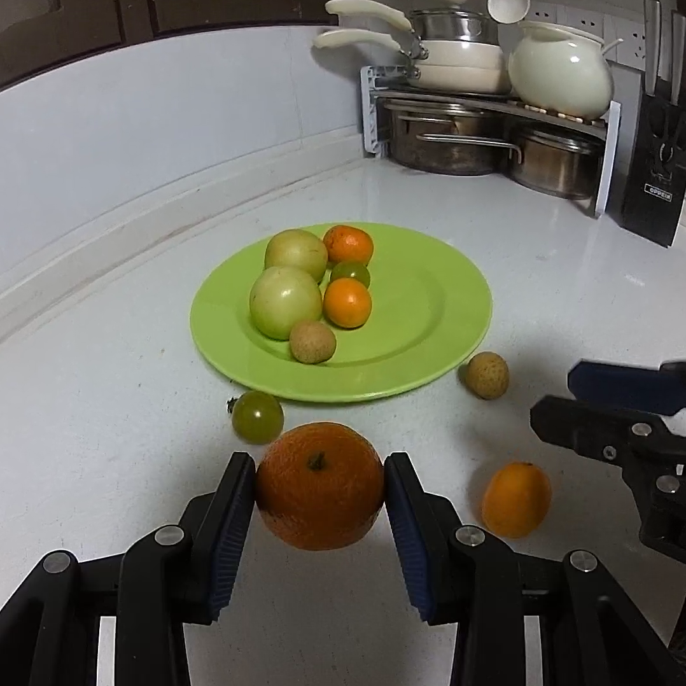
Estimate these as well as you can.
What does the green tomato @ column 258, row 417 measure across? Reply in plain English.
About 2.7 centimetres, judging by the image.
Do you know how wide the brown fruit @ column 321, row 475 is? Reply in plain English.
Approximately 3.6 centimetres.
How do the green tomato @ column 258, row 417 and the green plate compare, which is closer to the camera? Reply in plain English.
The green tomato is closer.
